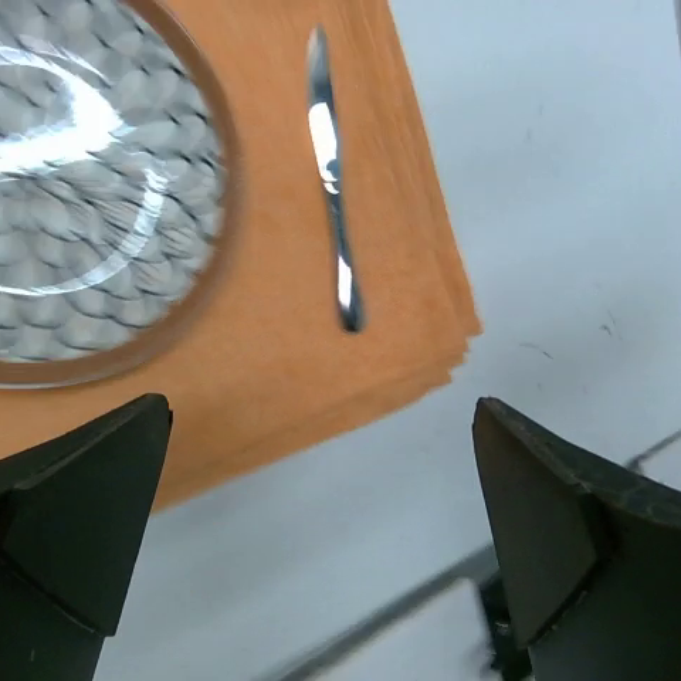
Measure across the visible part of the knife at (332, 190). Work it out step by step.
Physical span ≈ 17.9 cm
Opposite edges: (311, 32), (351, 330)
Span in pixels = √((351 − 311)² + (330 − 32)²) = 301 px
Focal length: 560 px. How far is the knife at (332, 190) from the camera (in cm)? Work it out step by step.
Distance = focal length × physical span ÷ span in pixels = 560 × 17.9 ÷ 301 = 33.3 cm
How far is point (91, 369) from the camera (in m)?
0.27
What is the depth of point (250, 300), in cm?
32.7
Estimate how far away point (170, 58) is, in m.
0.28
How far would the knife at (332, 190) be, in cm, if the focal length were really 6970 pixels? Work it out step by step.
Distance = focal length × physical span ÷ span in pixels = 6970 × 17.9 ÷ 301 = 414.5 cm
